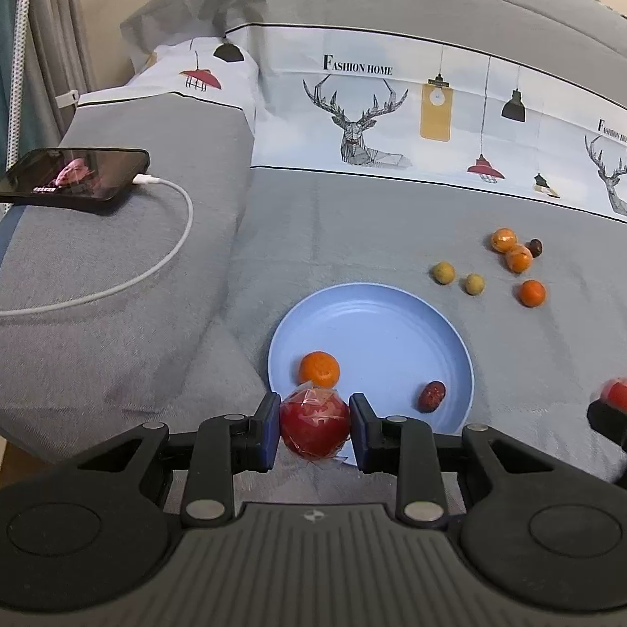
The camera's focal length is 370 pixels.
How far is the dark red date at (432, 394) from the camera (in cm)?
35.0
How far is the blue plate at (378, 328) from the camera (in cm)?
36.5
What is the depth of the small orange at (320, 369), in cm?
32.6
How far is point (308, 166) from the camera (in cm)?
56.9
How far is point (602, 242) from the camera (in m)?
0.53
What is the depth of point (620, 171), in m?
0.61
